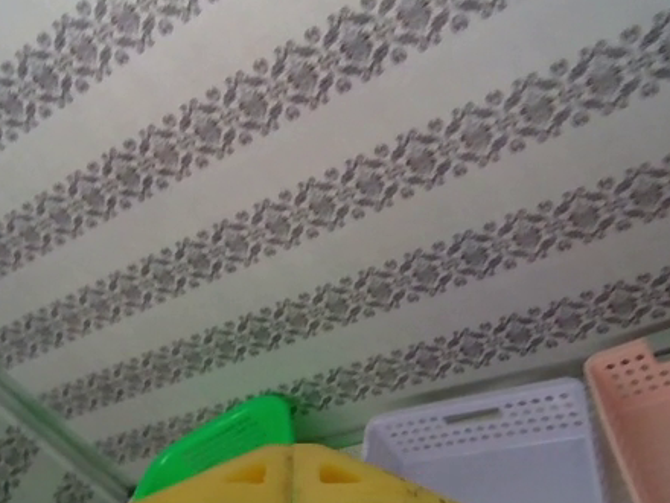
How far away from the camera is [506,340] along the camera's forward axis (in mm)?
751

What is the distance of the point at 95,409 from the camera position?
944 mm

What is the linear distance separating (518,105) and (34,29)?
0.479m

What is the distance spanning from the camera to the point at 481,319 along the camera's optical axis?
735 mm

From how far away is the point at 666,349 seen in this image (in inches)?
24.79

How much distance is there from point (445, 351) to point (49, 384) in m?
0.617

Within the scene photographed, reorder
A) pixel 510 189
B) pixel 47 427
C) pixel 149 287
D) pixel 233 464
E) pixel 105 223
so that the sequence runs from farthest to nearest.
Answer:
pixel 47 427 > pixel 149 287 > pixel 105 223 > pixel 510 189 > pixel 233 464

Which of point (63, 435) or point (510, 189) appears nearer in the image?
point (510, 189)

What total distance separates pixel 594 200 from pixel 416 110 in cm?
20.5

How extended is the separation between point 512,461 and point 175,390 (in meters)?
0.483

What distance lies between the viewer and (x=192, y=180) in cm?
66.2

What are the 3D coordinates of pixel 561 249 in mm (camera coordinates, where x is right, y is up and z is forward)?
(242, 3, 662)

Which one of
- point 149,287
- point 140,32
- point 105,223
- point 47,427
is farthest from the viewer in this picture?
point 47,427

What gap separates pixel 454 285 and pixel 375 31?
307 millimetres

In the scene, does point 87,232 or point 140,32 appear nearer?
point 140,32

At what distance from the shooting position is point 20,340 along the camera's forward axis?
864 millimetres

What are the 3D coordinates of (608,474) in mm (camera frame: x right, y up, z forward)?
(273, -223, 617)

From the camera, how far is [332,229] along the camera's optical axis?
0.680 m

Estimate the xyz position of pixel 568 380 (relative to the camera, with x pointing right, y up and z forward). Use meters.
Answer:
(0.243, -0.134, 0.643)

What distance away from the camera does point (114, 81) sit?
600 millimetres

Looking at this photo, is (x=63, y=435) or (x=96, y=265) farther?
(x=63, y=435)

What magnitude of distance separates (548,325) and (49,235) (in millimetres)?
623

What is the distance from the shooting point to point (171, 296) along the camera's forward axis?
2.536 feet
